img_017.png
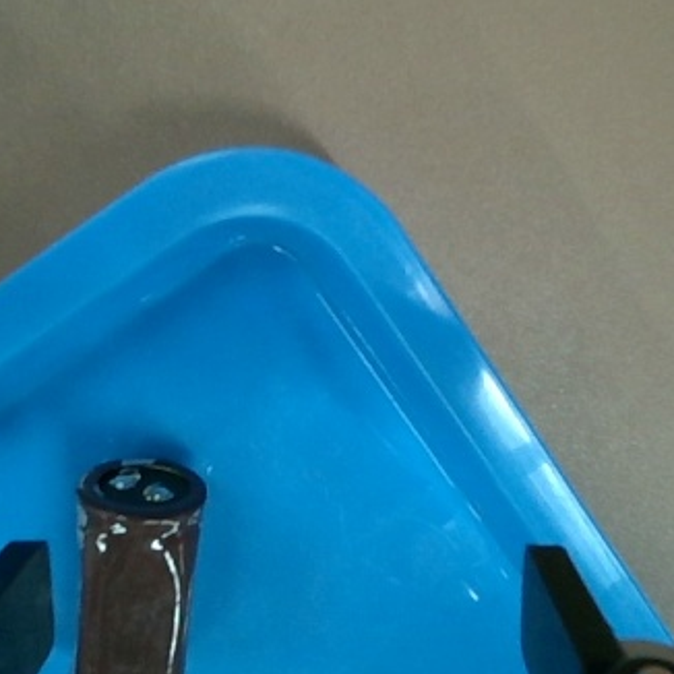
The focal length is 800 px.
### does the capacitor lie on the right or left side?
left

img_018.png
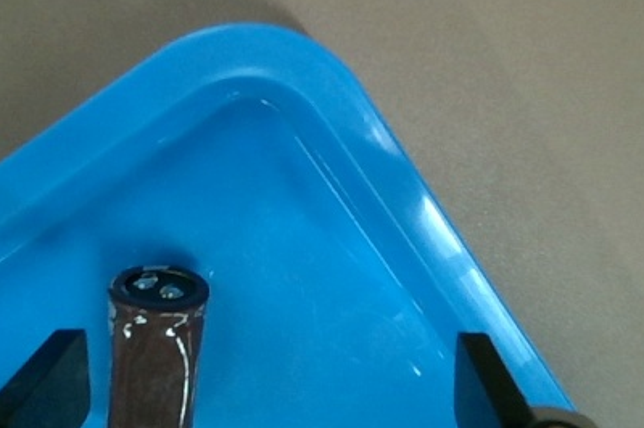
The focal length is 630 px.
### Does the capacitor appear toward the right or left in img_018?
left

